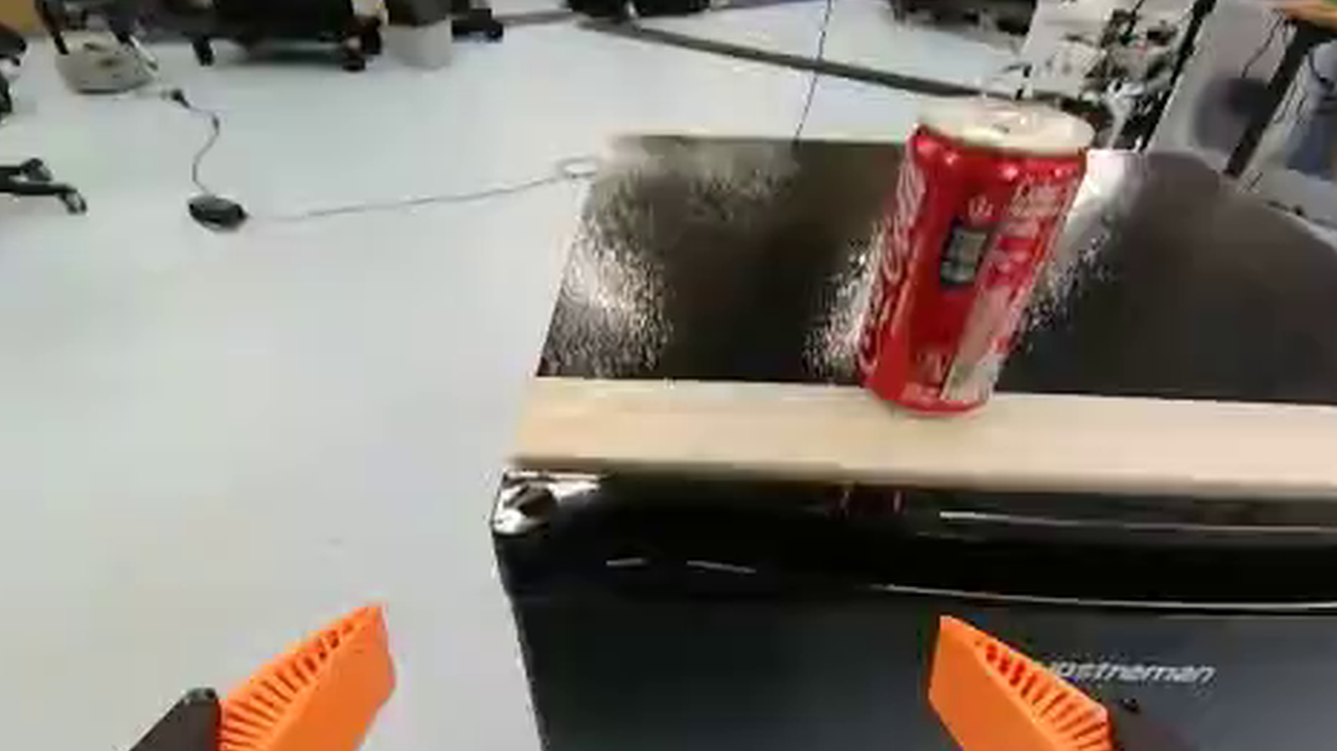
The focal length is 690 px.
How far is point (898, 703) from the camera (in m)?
0.287
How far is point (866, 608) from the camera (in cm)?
24.6
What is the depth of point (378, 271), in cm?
200.2
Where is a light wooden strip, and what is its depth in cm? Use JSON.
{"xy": [579, 424], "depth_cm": 26.9}
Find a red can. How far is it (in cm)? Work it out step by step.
Location: (990, 179)
Opposite edges: (886, 227), (1036, 277)
Size in the image = sqrt((1036 - 886)**2 + (277 - 227)**2) = 158 px
True size ~ 5.3 cm
Depth = focal length * true size / size in the image = 690 * 5.3 / 158 = 23.1 cm
